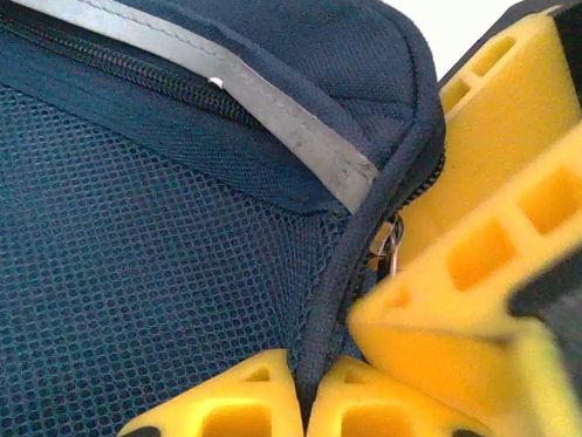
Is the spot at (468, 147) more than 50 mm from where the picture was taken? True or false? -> true
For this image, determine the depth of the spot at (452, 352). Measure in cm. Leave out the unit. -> 6.0
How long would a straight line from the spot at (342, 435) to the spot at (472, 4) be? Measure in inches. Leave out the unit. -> 17.6
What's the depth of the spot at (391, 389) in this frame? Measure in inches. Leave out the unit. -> 3.0
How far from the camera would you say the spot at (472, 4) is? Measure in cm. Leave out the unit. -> 41.5
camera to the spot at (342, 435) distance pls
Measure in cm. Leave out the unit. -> 6.5
